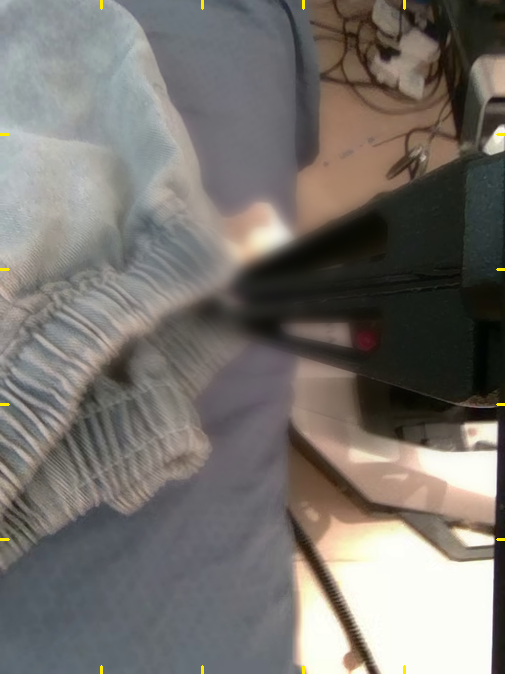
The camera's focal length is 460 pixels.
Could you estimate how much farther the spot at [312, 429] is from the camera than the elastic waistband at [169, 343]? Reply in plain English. Depth-wise, the spot at [312, 429] exceeds the elastic waistband at [169, 343] by 384 mm.
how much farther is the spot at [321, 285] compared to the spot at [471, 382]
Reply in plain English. From the viewpoint, the spot at [321, 285] is farther than the spot at [471, 382] by approximately 26 mm.
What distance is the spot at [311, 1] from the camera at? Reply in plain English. Seen from the camera, the spot at [311, 1] lies at a depth of 1247 mm.
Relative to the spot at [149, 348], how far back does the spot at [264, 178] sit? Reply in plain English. The range offset of the spot at [264, 178] beyond the spot at [149, 348] is 134 mm.
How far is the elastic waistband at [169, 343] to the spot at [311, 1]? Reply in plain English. The elastic waistband at [169, 343] and the spot at [311, 1] sit about 1390 mm from each other.
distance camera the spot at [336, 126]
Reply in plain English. The distance between the lens and the spot at [336, 126] is 1130 mm.
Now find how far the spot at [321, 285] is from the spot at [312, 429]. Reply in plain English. The 3D distance between the spot at [312, 429] and the spot at [321, 285] comes to 527 mm.
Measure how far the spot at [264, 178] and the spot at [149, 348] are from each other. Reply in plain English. The spot at [264, 178] and the spot at [149, 348] sit about 192 mm from each other.
